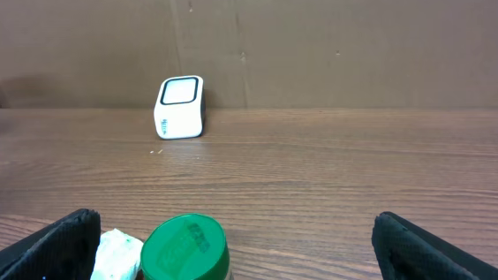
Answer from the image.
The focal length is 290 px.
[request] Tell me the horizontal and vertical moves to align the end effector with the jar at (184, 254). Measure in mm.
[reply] left 40 mm; down 108 mm
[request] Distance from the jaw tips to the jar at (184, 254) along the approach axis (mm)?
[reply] around 79 mm
